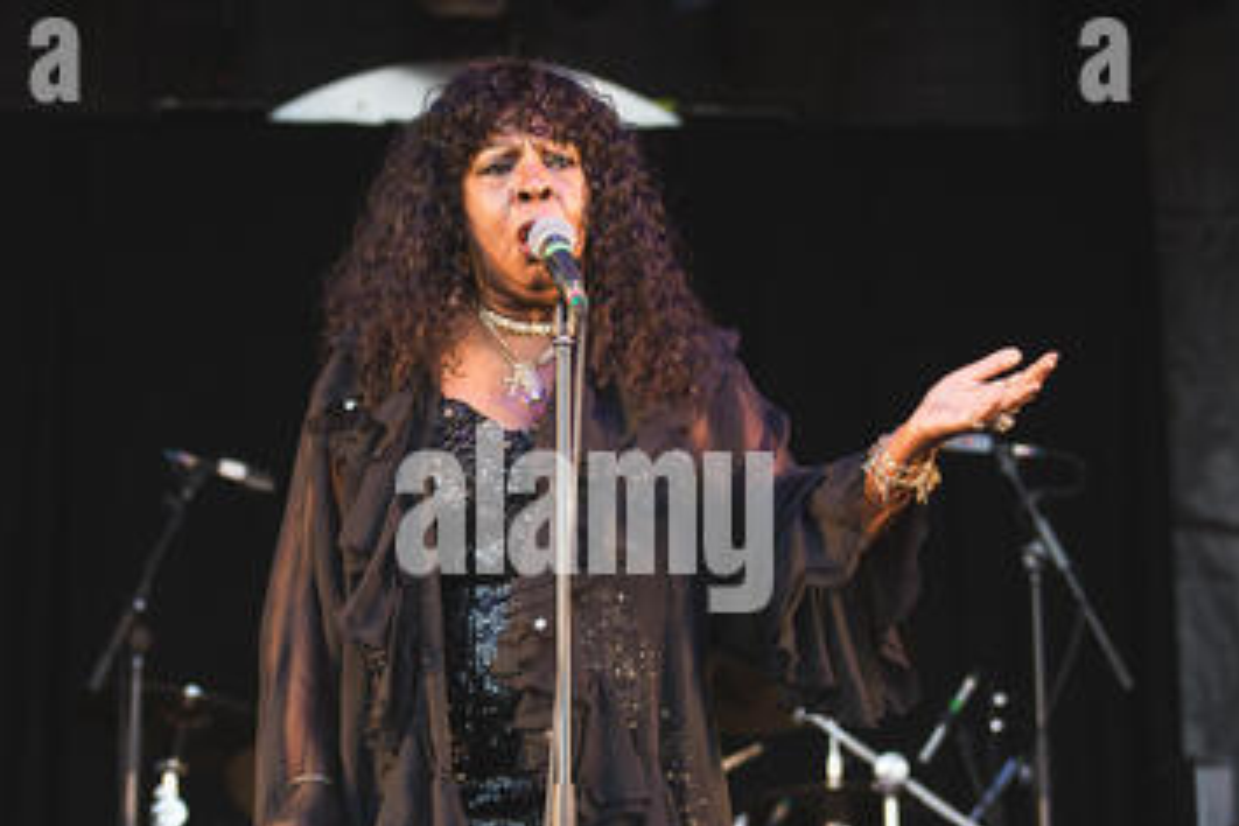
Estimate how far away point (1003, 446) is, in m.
5.645
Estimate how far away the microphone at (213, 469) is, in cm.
561.7
